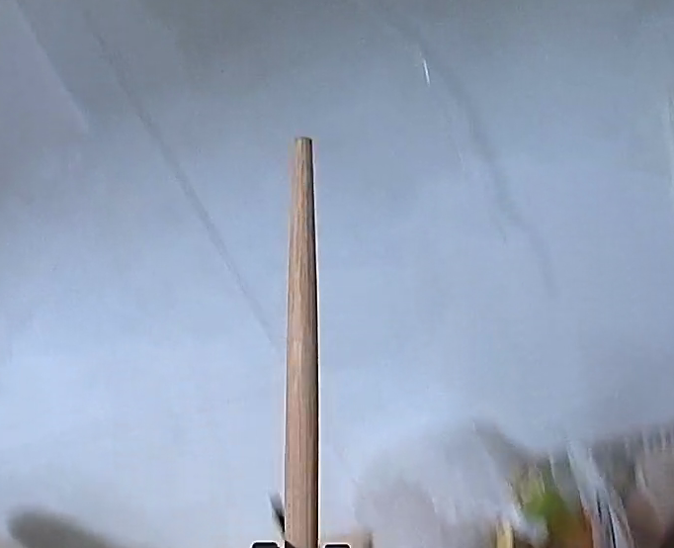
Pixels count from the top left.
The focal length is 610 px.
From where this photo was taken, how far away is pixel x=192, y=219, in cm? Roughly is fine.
28 centimetres
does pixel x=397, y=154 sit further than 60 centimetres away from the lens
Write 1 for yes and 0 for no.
0
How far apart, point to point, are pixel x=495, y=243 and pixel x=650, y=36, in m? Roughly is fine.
0.13 metres
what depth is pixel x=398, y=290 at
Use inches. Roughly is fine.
12 inches
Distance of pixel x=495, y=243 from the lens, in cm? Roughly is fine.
29 centimetres
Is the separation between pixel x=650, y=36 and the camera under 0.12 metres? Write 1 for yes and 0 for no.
0
